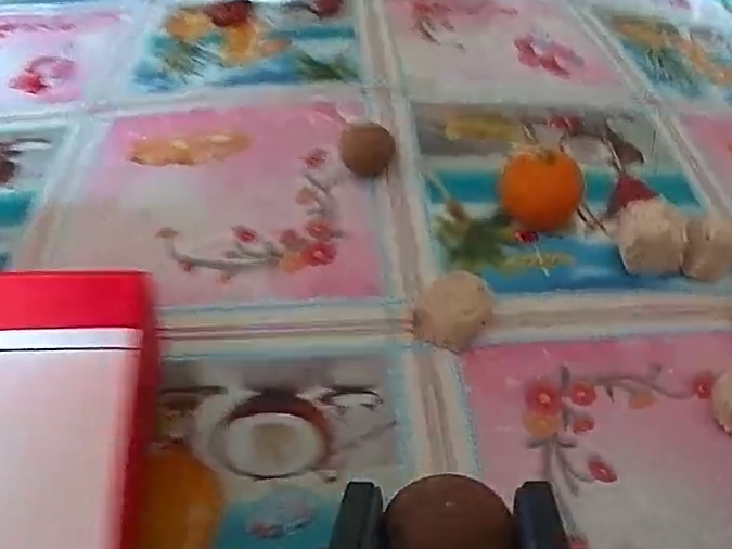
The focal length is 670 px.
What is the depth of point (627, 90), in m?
0.344
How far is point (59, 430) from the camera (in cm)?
16.3
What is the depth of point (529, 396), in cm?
20.3
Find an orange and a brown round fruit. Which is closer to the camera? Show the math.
Orange: pixel (537, 181), depth ≈ 24.1 cm
Brown round fruit: pixel (447, 524), depth ≈ 10.9 cm
Comparison: 10.9 < 24.1
Answer: brown round fruit
